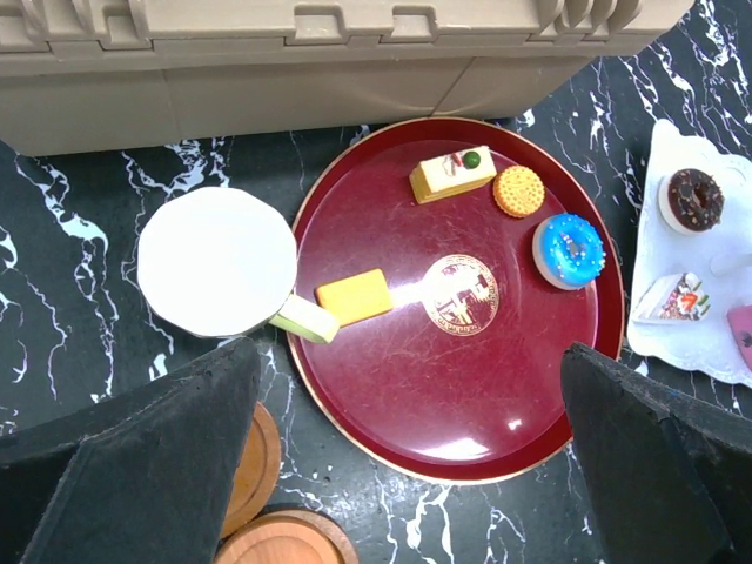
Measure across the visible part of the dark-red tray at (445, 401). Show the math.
Physical span ~ 30.0 cm
Edge pixels: (448, 479), (466, 120)
Apparent span = sqrt((466 - 448)**2 + (479 - 120)**2) = 359 px
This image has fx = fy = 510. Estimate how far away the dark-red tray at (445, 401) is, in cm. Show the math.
Distance from the camera = focal length * physical span / apparent span = 510 * 30.0 / 359 = 42.6 cm
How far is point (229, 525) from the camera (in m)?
0.346
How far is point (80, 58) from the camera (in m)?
0.217
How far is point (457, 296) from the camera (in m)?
0.435
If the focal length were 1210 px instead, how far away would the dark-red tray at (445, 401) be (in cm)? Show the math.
Distance from the camera = focal length * physical span / apparent span = 1210 * 30.0 / 359 = 101.1 cm
